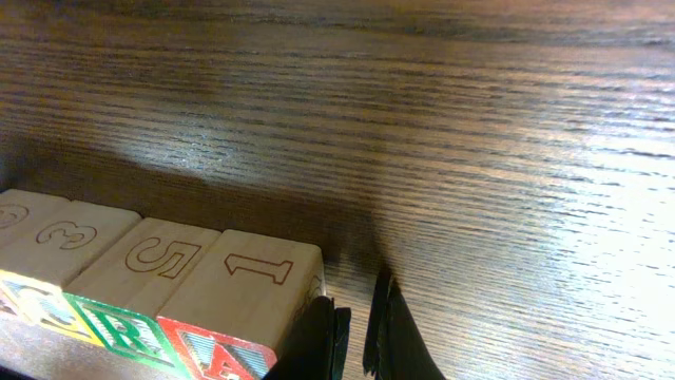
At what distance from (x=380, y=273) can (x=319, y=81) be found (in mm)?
53

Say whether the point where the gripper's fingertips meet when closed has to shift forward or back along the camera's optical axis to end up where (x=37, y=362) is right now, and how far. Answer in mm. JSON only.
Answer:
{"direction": "forward", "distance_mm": 185}

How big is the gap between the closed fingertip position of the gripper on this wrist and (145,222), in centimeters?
6.5

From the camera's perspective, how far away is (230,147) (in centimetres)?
8.2

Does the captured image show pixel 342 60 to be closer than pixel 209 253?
Yes

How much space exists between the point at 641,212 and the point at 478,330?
1.96 inches

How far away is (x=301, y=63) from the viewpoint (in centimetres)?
6.5

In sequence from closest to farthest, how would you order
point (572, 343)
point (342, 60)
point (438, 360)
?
point (342, 60) → point (572, 343) → point (438, 360)

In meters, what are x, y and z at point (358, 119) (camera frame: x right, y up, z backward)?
(0.005, 0.014, -0.068)

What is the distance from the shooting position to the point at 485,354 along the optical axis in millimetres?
98

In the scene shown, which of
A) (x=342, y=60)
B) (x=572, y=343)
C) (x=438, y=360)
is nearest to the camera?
(x=342, y=60)

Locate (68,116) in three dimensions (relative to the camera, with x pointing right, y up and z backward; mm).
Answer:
(-73, 20, -92)

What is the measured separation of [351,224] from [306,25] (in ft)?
0.149

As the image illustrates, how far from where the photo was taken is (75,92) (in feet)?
0.283

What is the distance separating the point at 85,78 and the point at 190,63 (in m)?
0.032

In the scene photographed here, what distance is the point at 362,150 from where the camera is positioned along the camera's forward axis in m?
0.071

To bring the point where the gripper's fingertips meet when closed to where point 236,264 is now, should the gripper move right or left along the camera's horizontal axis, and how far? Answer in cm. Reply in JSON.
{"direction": "left", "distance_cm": 2.5}

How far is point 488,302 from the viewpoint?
8.6 cm

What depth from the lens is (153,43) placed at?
0.235ft

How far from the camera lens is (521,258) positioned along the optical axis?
0.075 metres

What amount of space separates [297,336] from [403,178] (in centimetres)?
3.8

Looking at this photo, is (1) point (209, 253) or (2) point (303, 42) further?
(1) point (209, 253)

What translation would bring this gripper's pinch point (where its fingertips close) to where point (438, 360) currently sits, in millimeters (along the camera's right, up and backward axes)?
(33, -19, -12)

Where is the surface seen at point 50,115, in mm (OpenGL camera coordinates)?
(-79, 21, -95)

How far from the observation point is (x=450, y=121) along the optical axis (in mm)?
62

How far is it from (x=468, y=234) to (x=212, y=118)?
0.208 ft
